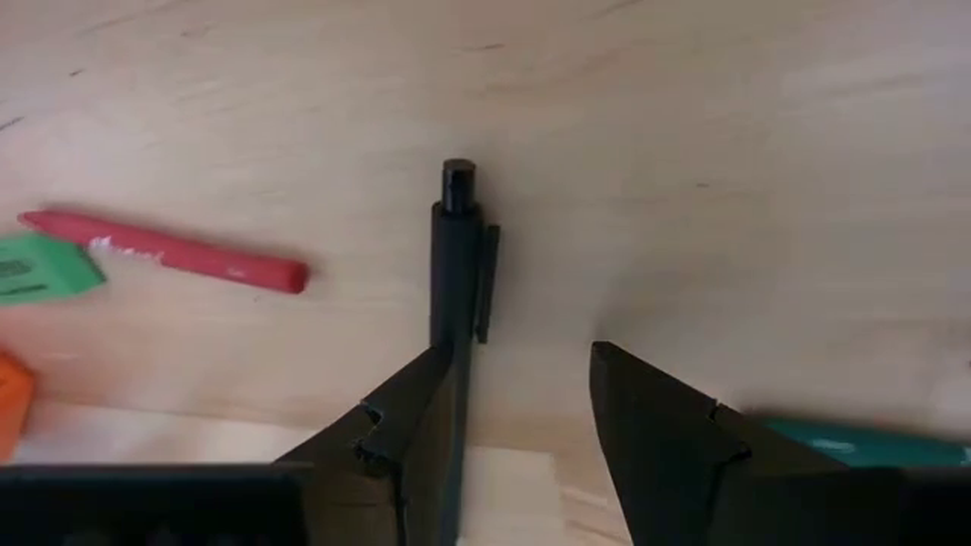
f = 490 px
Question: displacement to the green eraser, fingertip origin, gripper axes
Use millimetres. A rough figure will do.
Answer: left by 145 / up by 5 / forward by 44

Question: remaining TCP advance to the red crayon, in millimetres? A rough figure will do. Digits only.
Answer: 25

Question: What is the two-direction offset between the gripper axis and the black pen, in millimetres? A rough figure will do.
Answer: left by 17 / up by 16

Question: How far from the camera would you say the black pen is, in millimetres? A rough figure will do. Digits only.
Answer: 105

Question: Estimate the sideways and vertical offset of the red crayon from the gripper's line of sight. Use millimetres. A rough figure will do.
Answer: left by 92 / up by 17

